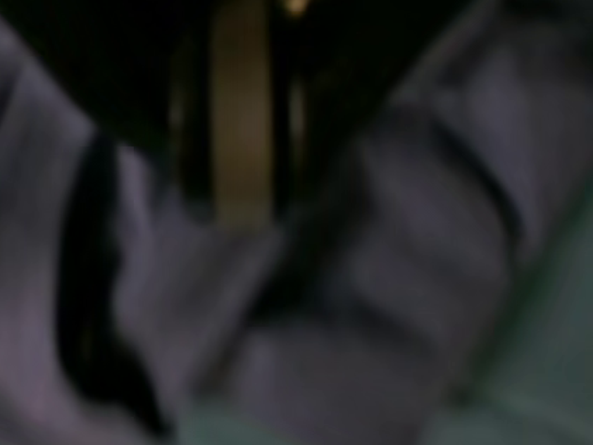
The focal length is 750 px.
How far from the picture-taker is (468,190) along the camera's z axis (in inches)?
9.79

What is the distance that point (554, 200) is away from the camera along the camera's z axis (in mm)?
262

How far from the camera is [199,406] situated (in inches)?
10.37

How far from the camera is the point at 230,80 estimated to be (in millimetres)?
88

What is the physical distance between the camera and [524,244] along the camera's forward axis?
259 mm

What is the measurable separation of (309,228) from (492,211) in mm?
61

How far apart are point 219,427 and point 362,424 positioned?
0.051 m

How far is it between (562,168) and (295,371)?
111 millimetres

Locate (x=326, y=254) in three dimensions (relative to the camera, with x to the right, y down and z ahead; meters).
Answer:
(0.009, 0.010, 0.244)

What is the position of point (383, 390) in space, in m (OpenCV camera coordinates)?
(0.027, 0.052, 0.250)

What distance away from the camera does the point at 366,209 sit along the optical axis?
24.4cm

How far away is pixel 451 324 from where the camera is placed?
9.98 inches

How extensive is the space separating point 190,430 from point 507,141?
143 mm

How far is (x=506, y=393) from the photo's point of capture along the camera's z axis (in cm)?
30.8

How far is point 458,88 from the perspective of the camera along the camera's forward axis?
0.243 metres

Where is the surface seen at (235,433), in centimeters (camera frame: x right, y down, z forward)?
(-2.2, 7.2, 27.3)

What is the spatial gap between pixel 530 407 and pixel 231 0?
0.869 ft
